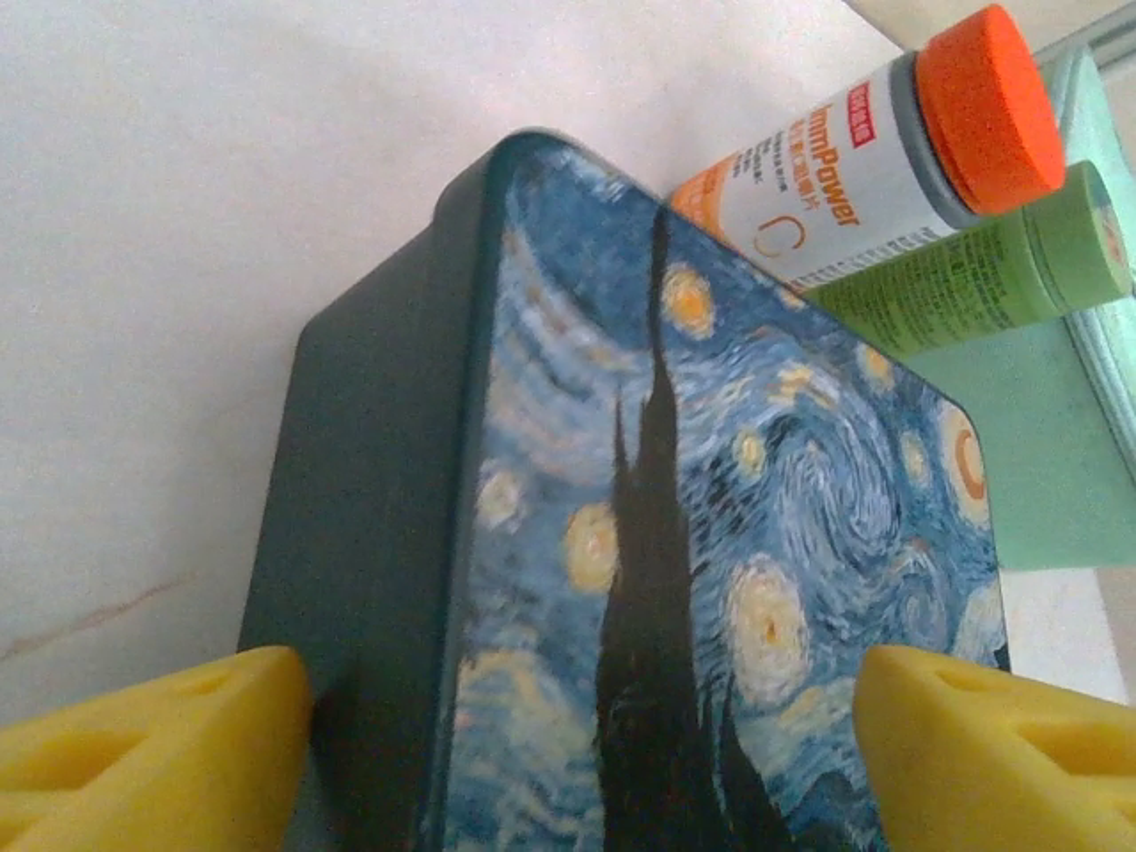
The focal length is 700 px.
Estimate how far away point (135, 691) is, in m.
0.078
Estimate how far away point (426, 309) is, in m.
0.096
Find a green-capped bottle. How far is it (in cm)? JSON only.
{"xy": [1051, 258], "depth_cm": 22.9}
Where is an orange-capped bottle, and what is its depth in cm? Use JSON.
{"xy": [941, 142], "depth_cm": 17.7}
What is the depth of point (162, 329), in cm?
13.1
